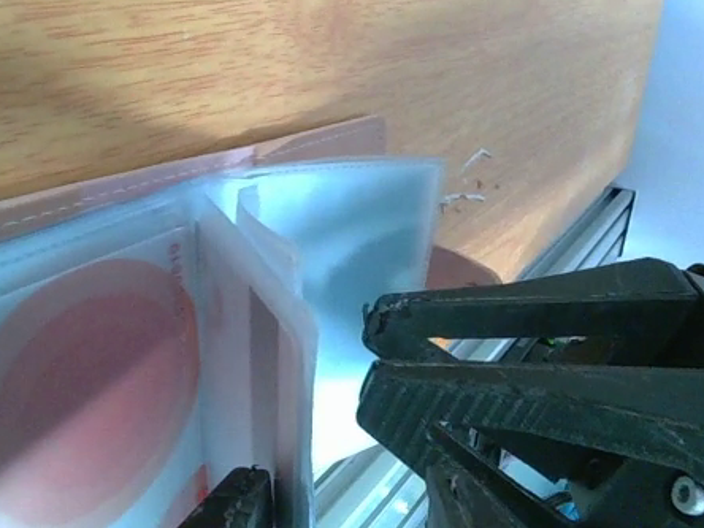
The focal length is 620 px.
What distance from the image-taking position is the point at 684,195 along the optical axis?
1.924 ft

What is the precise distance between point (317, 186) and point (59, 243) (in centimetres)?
5.9

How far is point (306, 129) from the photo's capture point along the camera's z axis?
0.16 metres

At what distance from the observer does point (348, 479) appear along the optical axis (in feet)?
0.77

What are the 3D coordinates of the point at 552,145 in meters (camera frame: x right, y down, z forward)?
(0.111, -0.065, 0.345)

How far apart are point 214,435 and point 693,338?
0.376 feet

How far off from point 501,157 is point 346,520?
16.8 cm

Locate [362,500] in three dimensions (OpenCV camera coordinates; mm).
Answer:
(4, 95, 246)

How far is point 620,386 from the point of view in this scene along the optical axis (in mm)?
118

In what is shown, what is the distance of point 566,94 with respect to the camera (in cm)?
34.3

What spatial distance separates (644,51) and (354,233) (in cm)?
44.5

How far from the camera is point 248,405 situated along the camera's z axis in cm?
11.4

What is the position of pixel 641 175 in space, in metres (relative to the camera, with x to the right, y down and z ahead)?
(0.277, -0.085, 0.597)

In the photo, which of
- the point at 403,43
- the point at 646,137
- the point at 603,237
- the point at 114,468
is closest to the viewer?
the point at 114,468

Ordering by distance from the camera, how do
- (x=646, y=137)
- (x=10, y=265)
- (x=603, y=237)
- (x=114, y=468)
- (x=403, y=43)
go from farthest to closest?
(x=646, y=137) → (x=603, y=237) → (x=403, y=43) → (x=114, y=468) → (x=10, y=265)

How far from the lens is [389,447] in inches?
5.07

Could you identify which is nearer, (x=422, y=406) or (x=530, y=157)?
(x=422, y=406)

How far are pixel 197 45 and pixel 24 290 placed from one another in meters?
0.06

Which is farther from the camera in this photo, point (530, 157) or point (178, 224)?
point (530, 157)

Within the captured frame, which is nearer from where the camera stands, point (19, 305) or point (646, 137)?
point (19, 305)

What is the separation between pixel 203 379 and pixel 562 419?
7.3 cm

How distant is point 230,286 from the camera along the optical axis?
11.4 cm

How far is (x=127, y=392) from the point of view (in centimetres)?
11.6
